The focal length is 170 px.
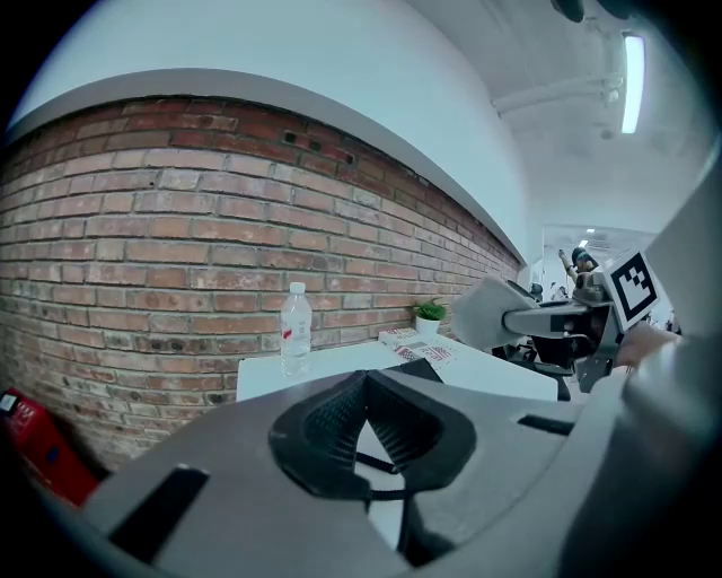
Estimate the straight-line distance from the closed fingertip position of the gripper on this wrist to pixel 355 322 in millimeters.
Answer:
482

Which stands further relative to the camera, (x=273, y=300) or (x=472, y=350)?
(x=472, y=350)

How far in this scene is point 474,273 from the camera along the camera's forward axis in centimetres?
108.9

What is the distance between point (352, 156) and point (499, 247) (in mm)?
1626

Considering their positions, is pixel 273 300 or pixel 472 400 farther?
pixel 273 300

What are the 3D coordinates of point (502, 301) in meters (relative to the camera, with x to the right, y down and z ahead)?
(0.182, 0.018, 0.187)

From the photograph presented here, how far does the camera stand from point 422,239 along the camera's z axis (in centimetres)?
71.8

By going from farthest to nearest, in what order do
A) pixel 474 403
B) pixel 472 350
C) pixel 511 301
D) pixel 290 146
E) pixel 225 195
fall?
pixel 472 350 → pixel 290 146 → pixel 225 195 → pixel 511 301 → pixel 474 403

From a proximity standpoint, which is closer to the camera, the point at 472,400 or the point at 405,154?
the point at 472,400

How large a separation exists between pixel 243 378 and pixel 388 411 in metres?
0.402

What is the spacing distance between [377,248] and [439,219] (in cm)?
42.2

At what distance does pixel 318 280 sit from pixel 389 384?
1.432ft

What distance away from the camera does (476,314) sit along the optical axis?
20.9cm

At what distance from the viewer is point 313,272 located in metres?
0.479

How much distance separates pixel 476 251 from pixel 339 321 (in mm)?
1085

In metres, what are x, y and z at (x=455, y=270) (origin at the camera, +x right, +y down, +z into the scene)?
(0.533, -0.104, 0.915)

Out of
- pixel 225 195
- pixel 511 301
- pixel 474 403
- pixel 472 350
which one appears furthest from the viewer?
pixel 472 350

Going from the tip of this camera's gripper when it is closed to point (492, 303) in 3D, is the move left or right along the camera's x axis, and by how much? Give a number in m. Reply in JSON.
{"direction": "right", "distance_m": 0.164}

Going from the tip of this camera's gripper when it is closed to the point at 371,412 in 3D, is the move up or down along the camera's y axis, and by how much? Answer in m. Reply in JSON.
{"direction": "down", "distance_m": 0.027}

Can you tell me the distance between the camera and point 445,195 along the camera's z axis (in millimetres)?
771

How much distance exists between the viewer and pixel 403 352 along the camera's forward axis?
538 mm

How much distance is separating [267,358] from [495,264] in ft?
6.037

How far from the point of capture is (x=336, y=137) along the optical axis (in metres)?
0.437

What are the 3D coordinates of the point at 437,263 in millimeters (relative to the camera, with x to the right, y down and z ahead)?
(367, -123, 803)

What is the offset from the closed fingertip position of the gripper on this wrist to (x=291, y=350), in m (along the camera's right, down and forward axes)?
(-0.164, 0.082, 0.234)

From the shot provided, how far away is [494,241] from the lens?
1.273 meters

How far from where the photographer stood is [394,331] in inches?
26.77
